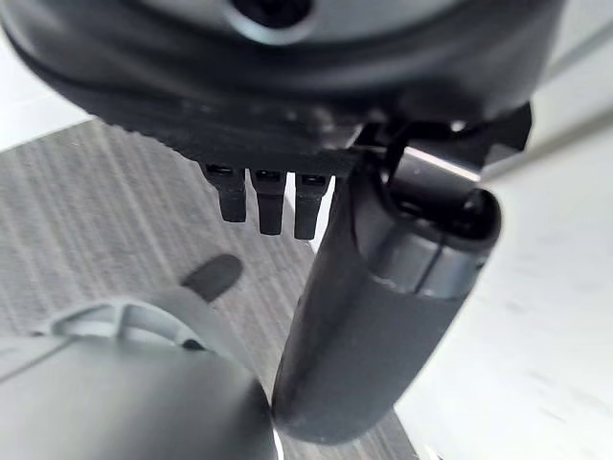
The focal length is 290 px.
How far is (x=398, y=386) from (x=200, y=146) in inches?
3.06

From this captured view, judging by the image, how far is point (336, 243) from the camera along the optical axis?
2.50 inches

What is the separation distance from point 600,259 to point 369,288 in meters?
0.161

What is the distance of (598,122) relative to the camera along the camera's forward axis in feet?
0.391

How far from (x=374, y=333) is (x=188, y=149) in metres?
0.064

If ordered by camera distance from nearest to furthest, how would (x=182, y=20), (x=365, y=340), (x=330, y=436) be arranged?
1. (x=182, y=20)
2. (x=365, y=340)
3. (x=330, y=436)

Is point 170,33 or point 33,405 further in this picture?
point 33,405

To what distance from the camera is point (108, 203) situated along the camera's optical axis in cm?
56.7

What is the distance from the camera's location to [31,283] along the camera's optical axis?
535 mm

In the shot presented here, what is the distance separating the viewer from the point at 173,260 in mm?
572

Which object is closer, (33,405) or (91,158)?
(33,405)

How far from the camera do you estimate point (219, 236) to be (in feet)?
1.932

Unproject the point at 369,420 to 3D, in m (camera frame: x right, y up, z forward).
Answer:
(0.015, -0.054, 0.088)

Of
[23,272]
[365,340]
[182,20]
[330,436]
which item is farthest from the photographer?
[23,272]

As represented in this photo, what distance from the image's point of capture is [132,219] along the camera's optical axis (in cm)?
56.9

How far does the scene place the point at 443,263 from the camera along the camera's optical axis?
5.3 cm

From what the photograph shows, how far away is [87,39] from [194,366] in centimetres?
13.4

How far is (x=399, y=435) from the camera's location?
2.006 ft

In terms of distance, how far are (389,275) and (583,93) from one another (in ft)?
0.436

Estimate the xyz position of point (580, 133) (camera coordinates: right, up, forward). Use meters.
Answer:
(0.115, 0.047, 0.127)

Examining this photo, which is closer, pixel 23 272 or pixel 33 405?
pixel 33 405

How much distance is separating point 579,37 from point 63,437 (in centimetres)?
20.8

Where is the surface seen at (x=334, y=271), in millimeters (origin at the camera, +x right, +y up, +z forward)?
(3, -7, 64)
